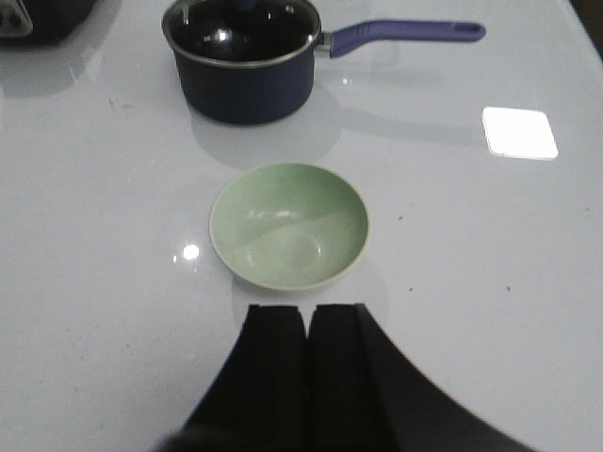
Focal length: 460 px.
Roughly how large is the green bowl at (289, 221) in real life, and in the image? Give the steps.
Real size: about 13.3 cm
Opposite edges: (209, 226), (367, 226)
Size in pixels = 367 - 209 = 158 px
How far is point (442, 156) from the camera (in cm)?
52.7
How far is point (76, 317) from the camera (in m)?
0.393
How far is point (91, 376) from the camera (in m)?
0.367
